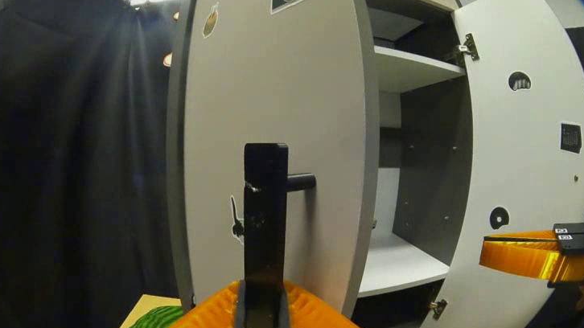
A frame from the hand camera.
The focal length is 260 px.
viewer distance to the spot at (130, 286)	23.2 centimetres
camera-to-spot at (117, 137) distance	21.8 centimetres
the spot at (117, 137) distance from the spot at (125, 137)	1.0 centimetres
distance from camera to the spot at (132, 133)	22.3 centimetres
